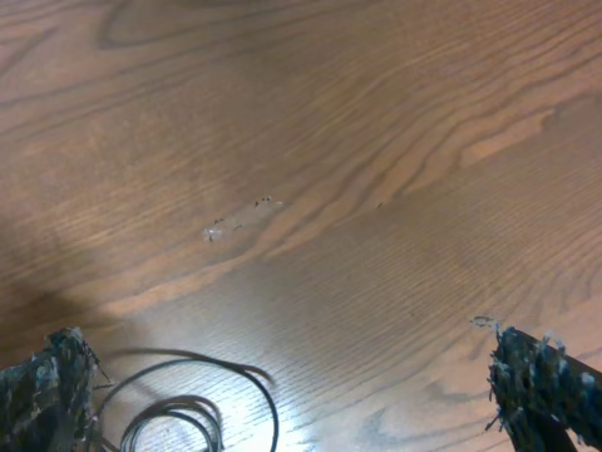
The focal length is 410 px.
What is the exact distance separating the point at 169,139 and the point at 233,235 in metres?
0.111

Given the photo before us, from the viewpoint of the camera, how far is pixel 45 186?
1.211 feet

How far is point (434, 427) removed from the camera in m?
0.410

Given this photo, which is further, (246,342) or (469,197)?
(469,197)

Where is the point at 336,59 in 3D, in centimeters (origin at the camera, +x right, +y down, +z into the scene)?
(3.6, -16.9, 41.5)

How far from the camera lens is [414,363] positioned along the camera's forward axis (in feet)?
1.347

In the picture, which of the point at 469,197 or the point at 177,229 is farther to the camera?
the point at 469,197

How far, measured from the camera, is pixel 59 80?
376 millimetres

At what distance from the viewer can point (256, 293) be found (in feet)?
1.287

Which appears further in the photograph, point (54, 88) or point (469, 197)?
point (469, 197)

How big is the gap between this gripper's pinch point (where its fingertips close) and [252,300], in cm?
30.2

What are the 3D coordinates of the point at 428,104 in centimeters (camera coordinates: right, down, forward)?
(13.1, -12.5, 42.7)

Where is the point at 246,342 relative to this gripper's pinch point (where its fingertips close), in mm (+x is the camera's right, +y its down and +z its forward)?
(-48, 77, 294)

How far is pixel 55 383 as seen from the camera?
8.2cm

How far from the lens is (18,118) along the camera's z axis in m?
0.368

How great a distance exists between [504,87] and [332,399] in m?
0.369

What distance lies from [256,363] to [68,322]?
180mm

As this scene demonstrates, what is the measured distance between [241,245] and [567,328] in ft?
1.146

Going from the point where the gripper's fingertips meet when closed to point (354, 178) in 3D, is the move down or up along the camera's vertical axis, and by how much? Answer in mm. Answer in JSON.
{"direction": "up", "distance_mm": 82}

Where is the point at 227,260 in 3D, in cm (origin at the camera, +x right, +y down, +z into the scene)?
(-7.1, 3.3, 39.0)

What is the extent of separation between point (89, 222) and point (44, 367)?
1.086 feet

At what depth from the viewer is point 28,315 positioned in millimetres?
361

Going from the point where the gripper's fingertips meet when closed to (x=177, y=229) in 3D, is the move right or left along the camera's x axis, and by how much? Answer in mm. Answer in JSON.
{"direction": "left", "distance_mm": 113}

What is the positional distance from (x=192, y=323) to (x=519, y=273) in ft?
1.103

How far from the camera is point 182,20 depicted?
0.395m
